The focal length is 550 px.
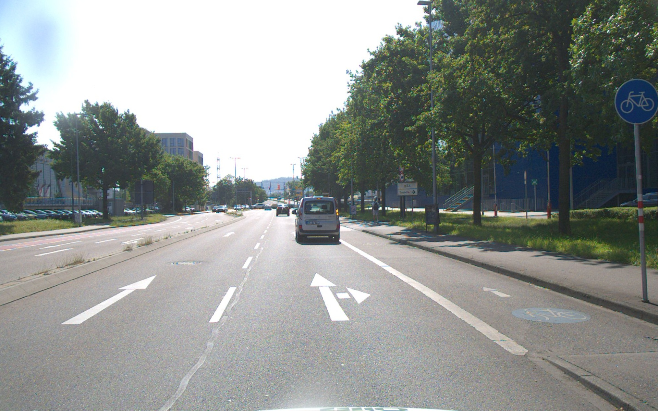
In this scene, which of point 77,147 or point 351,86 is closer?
point 351,86

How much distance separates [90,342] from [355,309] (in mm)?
3543

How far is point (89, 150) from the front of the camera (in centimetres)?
6146

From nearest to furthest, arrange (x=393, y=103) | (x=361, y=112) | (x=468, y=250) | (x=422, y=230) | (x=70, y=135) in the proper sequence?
(x=468, y=250) → (x=422, y=230) → (x=393, y=103) → (x=361, y=112) → (x=70, y=135)

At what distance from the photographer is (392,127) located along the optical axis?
1181 inches

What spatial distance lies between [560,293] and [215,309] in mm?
5559

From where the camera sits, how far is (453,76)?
2179 cm

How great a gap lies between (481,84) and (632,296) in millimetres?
13648

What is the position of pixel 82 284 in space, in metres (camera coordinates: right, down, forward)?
(-4.85, 1.51, 10.64)

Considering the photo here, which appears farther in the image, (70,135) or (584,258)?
(70,135)

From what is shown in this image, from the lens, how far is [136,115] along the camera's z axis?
67.7 metres

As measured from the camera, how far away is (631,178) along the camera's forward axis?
50326 mm

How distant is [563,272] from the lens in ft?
35.1

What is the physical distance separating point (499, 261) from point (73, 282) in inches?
363

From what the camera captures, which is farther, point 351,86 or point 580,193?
point 580,193

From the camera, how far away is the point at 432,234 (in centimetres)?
2436

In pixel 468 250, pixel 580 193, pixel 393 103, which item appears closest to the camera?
pixel 468 250

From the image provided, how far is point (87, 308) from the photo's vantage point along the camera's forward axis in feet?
26.5

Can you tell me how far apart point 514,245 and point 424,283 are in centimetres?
737

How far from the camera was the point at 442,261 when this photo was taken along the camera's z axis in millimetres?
14215

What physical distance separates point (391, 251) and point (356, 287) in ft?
25.5

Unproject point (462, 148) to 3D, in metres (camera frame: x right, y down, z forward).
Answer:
(7.34, -2.97, 31.80)

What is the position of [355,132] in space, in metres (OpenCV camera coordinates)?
(1.87, -6.01, 50.18)
